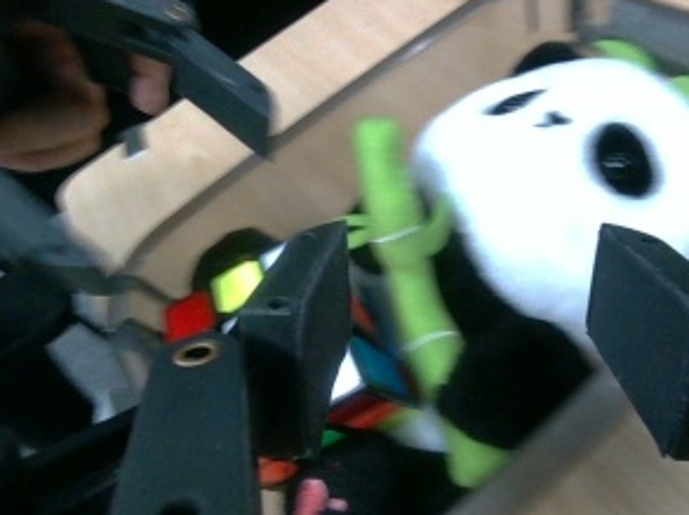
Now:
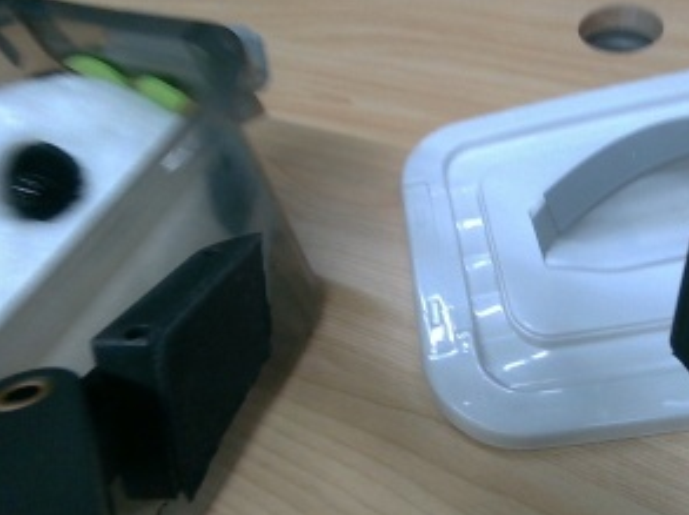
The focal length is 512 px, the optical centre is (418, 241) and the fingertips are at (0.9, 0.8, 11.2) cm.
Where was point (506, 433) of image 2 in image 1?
out of view
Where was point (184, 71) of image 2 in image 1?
out of view
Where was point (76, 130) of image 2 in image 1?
[653, 117]
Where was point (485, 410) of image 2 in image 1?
out of view
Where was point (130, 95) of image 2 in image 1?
[673, 89]
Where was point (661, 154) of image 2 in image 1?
out of view
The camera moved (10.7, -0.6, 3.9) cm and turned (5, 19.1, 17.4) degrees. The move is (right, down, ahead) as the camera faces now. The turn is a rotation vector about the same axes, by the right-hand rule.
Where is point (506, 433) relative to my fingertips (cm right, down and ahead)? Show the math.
Match in image 1: out of view, so can't triangulate
Depth ≈ 18.6 cm
Right of the camera = (x - centre x) × depth / focal length = (506 - 418) × 18.6 / 512 = 3.2 cm
Down from the camera = (y - centre y) × depth / focal length = (433 - 241) × 18.6 / 512 = 7.0 cm
Offset = (right, down, depth) - fingertips = (3.2, 7.0, 18.6) - (0.9, 0.8, 11.2) = (2.3, 6.2, 7.4) cm
Between the fingers? no
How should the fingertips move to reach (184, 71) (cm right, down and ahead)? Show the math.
Match in image 1: out of view, so can't triangulate
Depth ≈ 16.6 cm
Right of the camera = (x - centre x) × depth / focal length = (184 - 418) × 16.6 / 512 = -7.6 cm
Down from the camera = (y - centre y) × depth / focal length = (71 - 241) × 16.6 / 512 = -5.5 cm
Offset = (right, down, depth) - fingertips = (-7.6, -5.5, 16.6) - (0.9, 0.8, 11.2) = (-8.5, -6.3, 5.4) cm
Between the fingers? no
